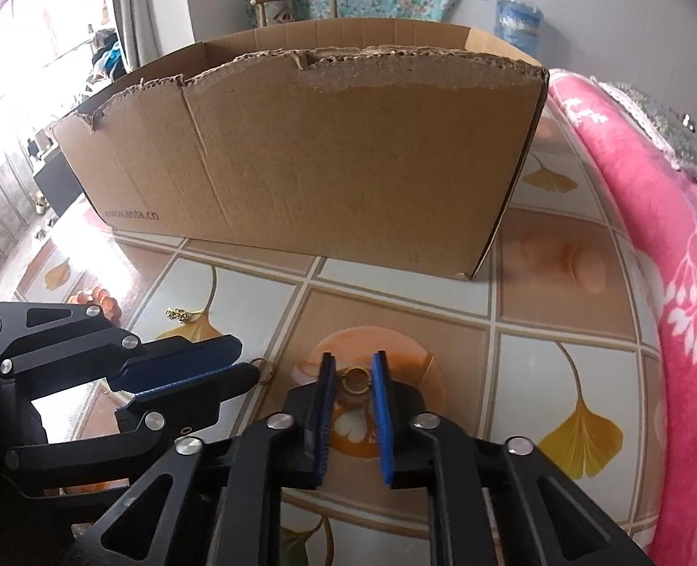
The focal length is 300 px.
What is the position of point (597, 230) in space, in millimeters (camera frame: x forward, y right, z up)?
(153, 170, 37)

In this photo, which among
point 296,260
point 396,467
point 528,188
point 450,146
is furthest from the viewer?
point 528,188

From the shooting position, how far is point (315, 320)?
138 millimetres

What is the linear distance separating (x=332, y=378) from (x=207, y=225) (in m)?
0.119

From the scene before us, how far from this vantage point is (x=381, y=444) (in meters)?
0.076

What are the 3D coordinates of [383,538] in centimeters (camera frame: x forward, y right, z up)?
(8.0, 1.2, -9.3)

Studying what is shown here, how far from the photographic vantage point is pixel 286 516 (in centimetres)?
8.7

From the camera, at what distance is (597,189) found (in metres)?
0.179

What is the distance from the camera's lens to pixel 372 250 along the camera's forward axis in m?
0.146

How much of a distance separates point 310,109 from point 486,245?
9.2cm

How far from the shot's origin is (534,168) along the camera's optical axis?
0.201m

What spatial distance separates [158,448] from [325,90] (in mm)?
125

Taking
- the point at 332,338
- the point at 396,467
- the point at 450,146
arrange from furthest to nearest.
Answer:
the point at 332,338 → the point at 450,146 → the point at 396,467

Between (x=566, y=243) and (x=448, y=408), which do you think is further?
(x=566, y=243)

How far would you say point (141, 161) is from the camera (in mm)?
127

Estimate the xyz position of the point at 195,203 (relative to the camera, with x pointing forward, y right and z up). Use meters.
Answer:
(0.148, -0.084, 0.044)

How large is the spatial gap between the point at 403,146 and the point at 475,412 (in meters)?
0.106

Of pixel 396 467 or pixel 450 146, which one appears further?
pixel 450 146

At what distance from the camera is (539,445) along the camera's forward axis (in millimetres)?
93

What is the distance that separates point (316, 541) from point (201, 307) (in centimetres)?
12.3

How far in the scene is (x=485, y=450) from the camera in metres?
0.065

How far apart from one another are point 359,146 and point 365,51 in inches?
1.40
